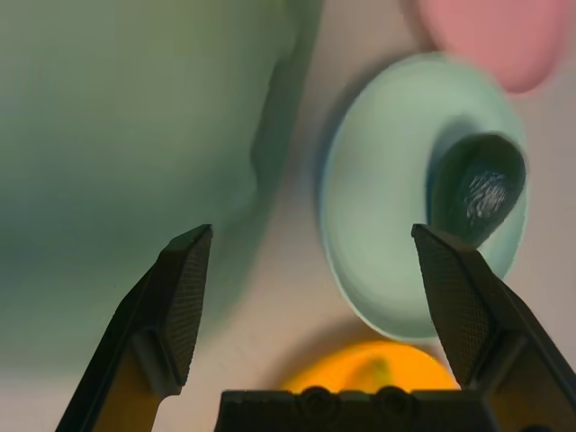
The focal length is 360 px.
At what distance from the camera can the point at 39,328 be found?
0.563 feet

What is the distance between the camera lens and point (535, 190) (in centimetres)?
30.5

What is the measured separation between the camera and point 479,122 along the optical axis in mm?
273

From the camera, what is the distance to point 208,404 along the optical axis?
208 mm

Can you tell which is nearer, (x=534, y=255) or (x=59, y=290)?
(x=59, y=290)

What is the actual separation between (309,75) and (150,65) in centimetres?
9.4

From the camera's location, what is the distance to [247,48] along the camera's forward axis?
0.673ft

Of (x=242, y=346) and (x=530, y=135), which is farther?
(x=530, y=135)

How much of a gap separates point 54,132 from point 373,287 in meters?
0.206

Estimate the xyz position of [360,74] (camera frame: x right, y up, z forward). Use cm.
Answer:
(5.3, 9.6, 23.8)

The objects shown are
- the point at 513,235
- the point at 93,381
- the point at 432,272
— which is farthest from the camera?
the point at 513,235

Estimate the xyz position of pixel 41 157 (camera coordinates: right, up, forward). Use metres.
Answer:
(-0.114, 0.028, 0.168)

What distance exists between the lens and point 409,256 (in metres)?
0.256

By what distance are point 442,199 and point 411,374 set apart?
0.127 meters

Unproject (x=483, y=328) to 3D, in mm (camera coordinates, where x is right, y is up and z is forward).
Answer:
(47, -26, 82)

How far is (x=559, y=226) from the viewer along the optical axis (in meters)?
0.325

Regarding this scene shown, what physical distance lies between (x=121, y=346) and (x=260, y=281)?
0.146 m

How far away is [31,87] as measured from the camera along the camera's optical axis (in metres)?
0.164

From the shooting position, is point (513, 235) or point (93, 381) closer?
point (93, 381)

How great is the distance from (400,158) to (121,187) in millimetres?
181

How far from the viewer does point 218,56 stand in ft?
0.651

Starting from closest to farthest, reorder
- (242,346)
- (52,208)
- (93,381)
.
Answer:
1. (93,381)
2. (52,208)
3. (242,346)

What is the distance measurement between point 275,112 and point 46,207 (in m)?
0.132
